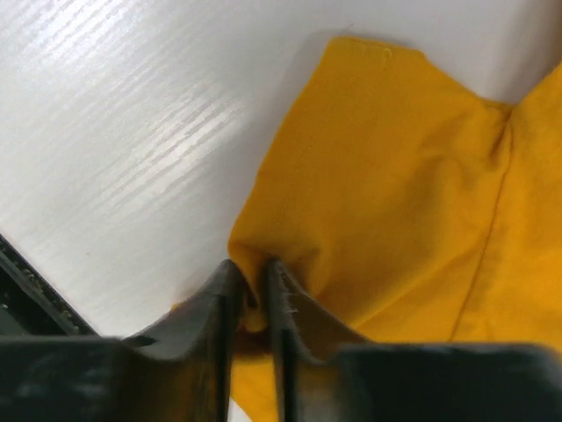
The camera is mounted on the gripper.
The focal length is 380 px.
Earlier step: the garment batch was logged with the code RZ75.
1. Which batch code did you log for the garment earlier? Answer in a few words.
Batch code RZ75
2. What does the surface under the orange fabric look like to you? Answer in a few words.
A smooth, pale grey-white surface
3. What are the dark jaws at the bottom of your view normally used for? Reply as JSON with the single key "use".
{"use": "gripping and holding objects"}
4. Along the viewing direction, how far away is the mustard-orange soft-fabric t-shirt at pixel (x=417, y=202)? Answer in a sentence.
The distance between the lens and the mustard-orange soft-fabric t-shirt at pixel (x=417, y=202) is 5.6 inches.
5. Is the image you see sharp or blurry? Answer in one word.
Blurry
